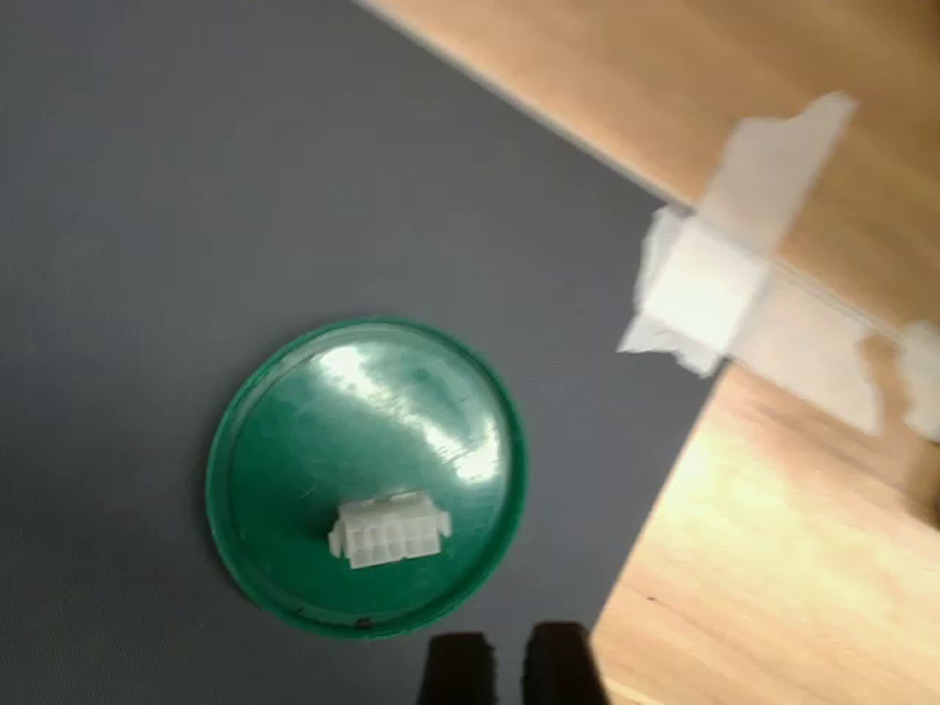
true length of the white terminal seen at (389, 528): 32mm.
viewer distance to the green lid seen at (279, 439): 238mm.
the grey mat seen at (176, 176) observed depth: 232mm.
